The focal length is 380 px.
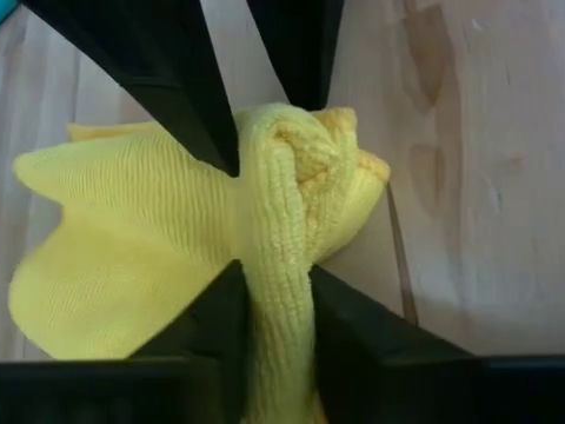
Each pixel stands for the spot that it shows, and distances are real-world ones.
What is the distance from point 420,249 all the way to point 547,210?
28 millimetres

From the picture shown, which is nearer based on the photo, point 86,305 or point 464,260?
point 464,260

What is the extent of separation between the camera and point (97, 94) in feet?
0.66

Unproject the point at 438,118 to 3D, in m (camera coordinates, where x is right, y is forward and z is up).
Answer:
(0.041, 0.106, 0.025)

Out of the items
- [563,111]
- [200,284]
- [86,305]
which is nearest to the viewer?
[563,111]

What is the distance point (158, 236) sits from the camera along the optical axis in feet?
0.43

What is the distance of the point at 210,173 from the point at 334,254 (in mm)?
46

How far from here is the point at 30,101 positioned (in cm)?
24.9

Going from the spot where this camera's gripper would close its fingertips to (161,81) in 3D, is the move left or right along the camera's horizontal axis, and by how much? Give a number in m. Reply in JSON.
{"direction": "left", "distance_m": 0.024}

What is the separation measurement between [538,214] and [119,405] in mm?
94

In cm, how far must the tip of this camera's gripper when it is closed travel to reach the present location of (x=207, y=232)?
2.9

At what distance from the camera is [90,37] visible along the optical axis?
7.1 cm

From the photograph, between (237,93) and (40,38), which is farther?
(40,38)

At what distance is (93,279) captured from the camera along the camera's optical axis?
0.489ft

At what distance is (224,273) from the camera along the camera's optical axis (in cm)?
9.3

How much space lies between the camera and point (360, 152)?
0.11 metres

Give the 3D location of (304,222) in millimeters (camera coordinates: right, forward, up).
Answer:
(5, 98, -2)

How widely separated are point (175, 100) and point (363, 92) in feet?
0.20

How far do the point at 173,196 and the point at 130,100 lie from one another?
85mm

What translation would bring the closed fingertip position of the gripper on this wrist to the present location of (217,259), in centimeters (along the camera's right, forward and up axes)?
(-2.1, 1.3, 0.2)

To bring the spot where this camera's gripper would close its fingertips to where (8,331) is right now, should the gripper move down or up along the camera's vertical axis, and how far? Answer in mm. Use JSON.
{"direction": "down", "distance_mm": 53}

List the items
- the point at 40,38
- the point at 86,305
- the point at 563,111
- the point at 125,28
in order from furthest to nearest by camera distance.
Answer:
the point at 40,38 > the point at 86,305 > the point at 563,111 > the point at 125,28

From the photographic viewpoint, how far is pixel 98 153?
0.472ft

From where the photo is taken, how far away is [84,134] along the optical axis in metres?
0.18

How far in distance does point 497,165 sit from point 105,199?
12.7cm

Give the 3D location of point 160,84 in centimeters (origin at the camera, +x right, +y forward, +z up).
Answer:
(-2.5, 7.7, 2.7)
